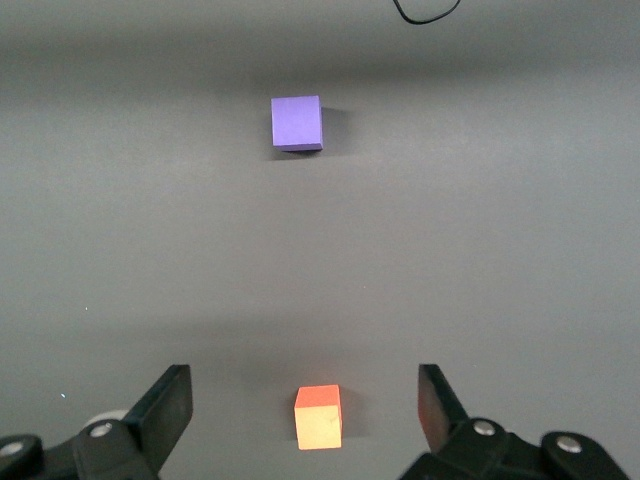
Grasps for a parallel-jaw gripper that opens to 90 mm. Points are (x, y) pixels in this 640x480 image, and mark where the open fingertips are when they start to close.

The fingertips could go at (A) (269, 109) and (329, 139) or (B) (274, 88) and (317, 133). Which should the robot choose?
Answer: A

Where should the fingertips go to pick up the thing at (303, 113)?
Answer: [[268, 127], [329, 124]]

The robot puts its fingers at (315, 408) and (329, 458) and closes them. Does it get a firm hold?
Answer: No

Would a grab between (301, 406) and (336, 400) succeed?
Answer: No

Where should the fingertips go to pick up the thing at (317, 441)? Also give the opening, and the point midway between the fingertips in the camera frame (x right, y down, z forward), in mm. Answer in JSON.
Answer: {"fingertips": [[292, 416], [348, 414]], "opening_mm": 82, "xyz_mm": [-4, 254, 562]}

